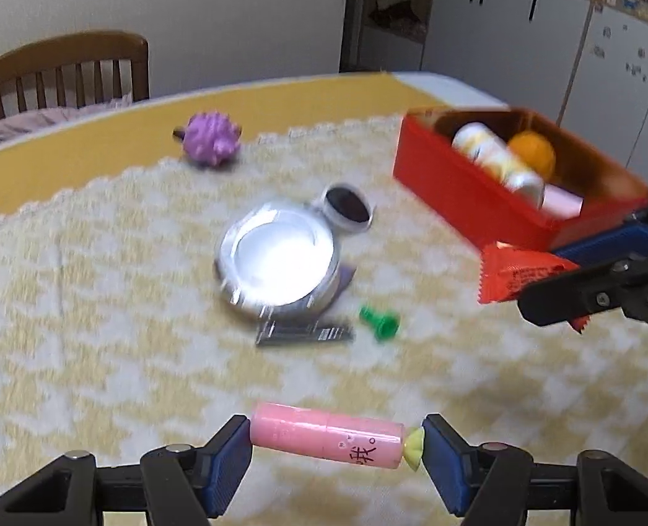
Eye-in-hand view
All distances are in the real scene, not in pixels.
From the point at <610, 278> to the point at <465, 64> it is 264.1 cm.
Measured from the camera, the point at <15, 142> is 46.7 cm away.
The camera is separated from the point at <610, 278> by 13.4 cm.
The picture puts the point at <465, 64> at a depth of 240.3 cm.
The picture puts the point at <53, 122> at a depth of 84.5 cm.
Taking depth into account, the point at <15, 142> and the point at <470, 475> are 59.3 cm apart.
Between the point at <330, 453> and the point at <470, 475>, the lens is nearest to the point at <470, 475>.
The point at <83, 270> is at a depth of 29.9 cm.
